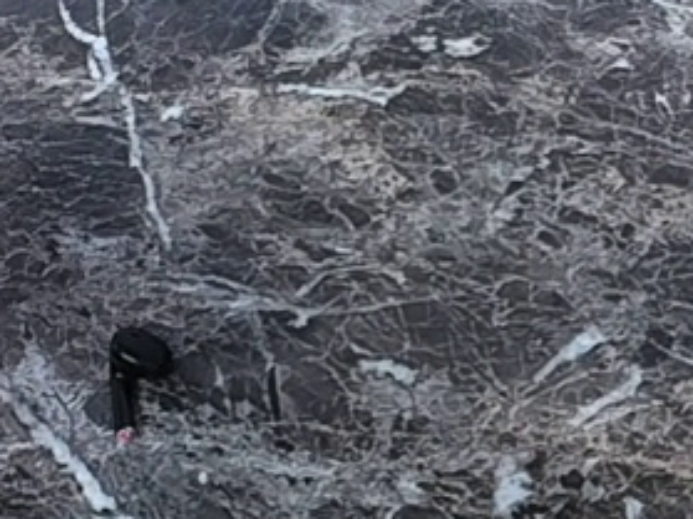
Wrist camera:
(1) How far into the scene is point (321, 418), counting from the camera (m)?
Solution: 0.223 m
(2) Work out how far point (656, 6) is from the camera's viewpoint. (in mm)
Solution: 293 mm
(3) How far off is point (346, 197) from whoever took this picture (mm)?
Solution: 266 mm
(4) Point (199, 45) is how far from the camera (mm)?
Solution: 326 mm
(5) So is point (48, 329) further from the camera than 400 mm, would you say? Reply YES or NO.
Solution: NO
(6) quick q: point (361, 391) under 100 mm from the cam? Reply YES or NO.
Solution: NO
